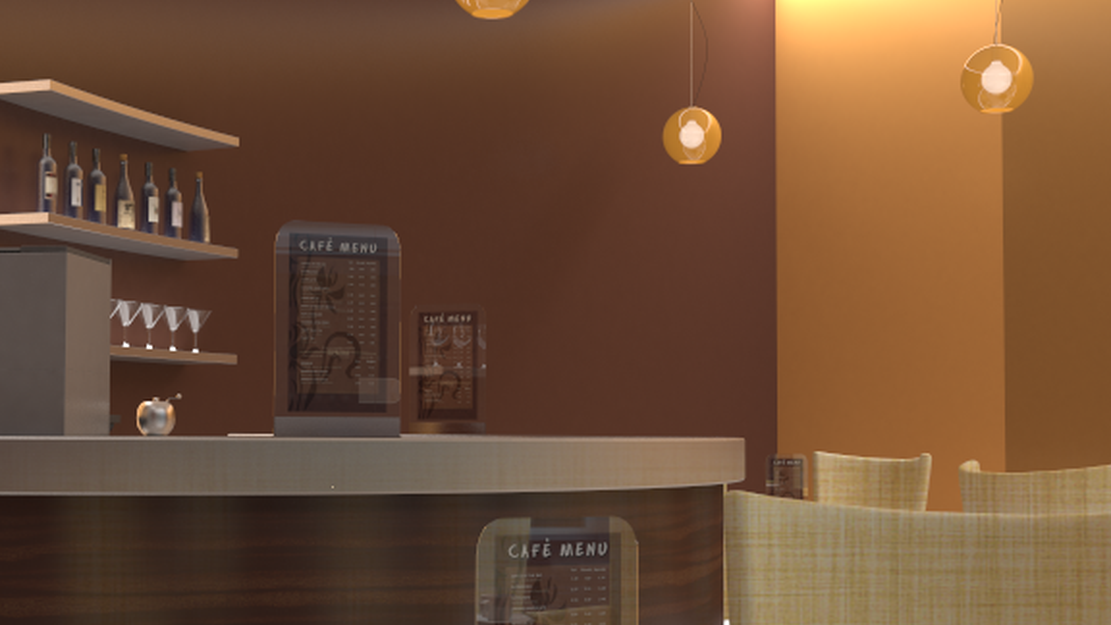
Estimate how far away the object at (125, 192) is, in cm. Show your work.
Endpoints: (123, 153), (126, 229)
True span ≈ 28.4 cm
Span in the image = √((126 − 123)² + (229 − 153)²) = 76 px
Focal length ≈ 1710 px
Depth = focal length × true span ÷ span in the image = 1710 × 28.4 ÷ 76 = 639.0 cm
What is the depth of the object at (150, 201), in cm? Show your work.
Endpoints: (149, 162), (149, 233)
True span ≈ 27.1 cm
Span in the image = 233 − 162 = 71 px
Depth = focal length × true span ÷ span in the image = 1710 × 27.1 ÷ 71 = 652.7 cm
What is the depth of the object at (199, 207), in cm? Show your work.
Endpoints: (200, 171), (200, 243)
True span ≈ 28.8 cm
Span in the image = 243 − 171 = 72 px
Depth = focal length × true span ÷ span in the image = 1710 × 28.8 ÷ 72 = 684.0 cm
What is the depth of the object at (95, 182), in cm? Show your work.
Endpoints: (95, 149), (99, 224)
True span ≈ 27.3 cm
Span in the image = √((99 − 95)² + (224 − 149)²) = 75 px
Depth = focal length × true span ÷ span in the image = 1710 × 27.3 ÷ 75 = 622.4 cm
